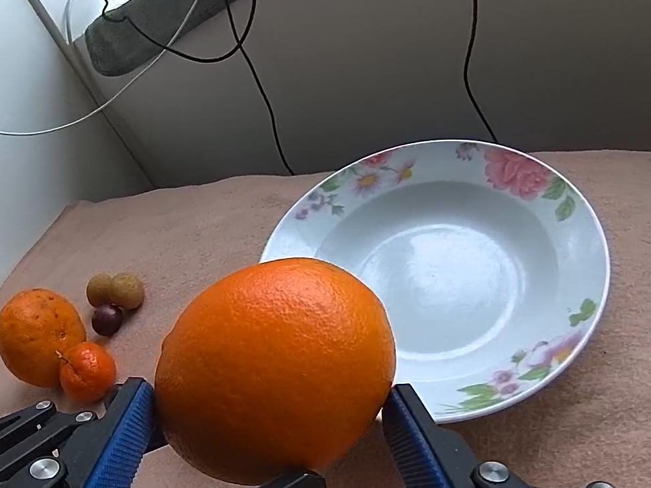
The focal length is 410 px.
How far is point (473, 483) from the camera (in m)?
0.069
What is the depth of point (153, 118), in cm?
52.4
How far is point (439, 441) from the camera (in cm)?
8.4
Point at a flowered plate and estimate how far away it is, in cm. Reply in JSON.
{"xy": [484, 253], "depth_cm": 19.9}
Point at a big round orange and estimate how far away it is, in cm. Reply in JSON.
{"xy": [279, 365], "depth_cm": 9.2}
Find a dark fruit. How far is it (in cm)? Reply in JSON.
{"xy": [107, 319], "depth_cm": 28.9}
